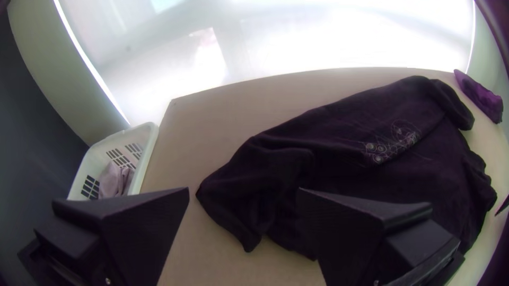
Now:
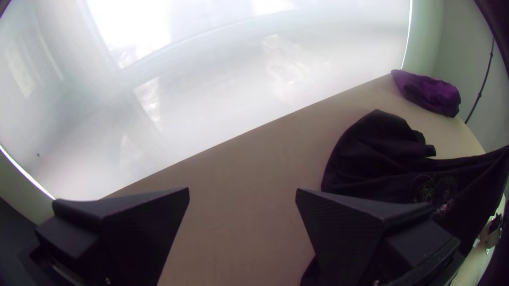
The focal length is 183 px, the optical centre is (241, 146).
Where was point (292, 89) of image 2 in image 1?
[378, 57]
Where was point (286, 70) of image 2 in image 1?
[376, 39]
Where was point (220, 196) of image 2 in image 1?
[327, 99]
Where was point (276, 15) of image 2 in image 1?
out of view
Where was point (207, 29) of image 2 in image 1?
out of view
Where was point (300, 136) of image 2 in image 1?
[388, 81]
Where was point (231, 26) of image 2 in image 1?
out of view
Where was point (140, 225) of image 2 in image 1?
on the gripper
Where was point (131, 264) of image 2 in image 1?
on the gripper
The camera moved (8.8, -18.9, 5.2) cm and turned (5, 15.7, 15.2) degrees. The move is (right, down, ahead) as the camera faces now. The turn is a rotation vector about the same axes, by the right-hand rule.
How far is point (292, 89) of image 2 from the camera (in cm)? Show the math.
Same point in image 1: (378, 57)
Lens distortion: too large to triangulate
Depth ≈ 52.9 cm
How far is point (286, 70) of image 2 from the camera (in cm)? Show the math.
Same point in image 1: (376, 39)
Lens distortion: too large to triangulate
Depth ≈ 47.4 cm
